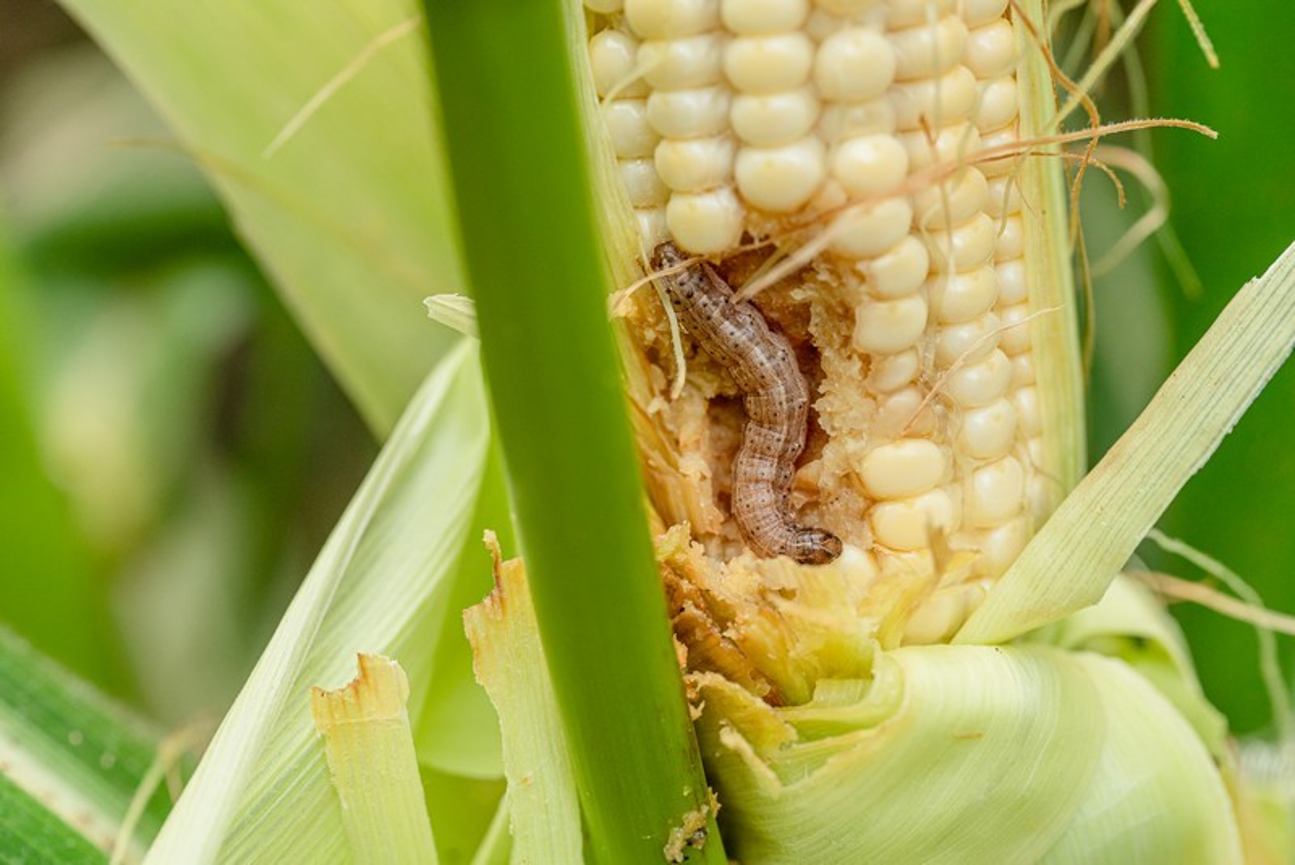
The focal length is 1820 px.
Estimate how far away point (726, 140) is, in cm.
16.7
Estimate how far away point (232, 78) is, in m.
0.23
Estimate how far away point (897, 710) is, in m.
0.17
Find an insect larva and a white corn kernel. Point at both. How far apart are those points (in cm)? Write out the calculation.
Insect larva: at (760, 400), depth ≈ 17.7 cm
White corn kernel: at (769, 62), depth ≈ 16.1 cm
Gap across the image ≈ 3.0 cm
Depth gap = 17.7 − 16.1 = 1.6 cm
Distance = √(gap across the image² + depth gap²) = √(3.0² + 1.6²) = 3.4 cm
